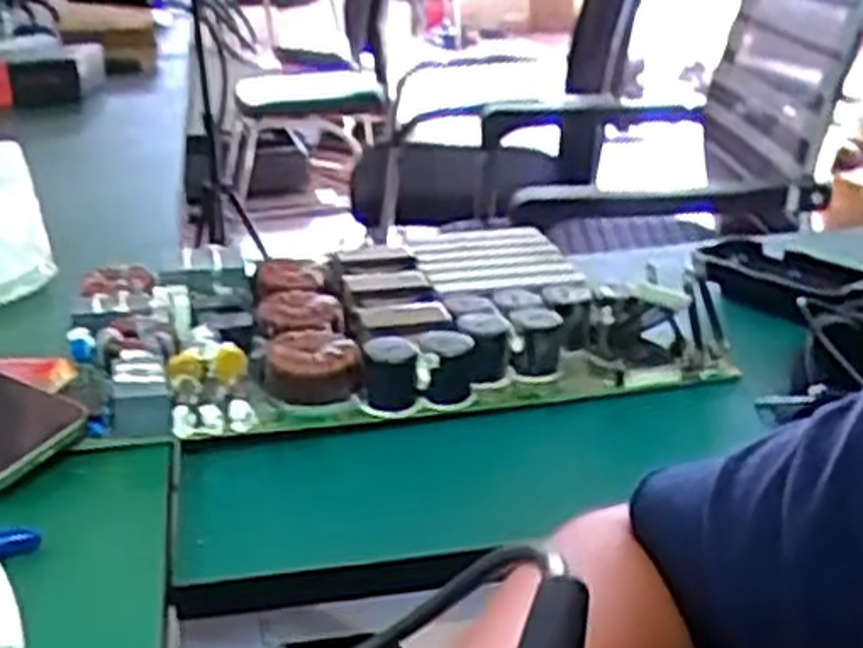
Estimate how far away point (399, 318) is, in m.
0.592
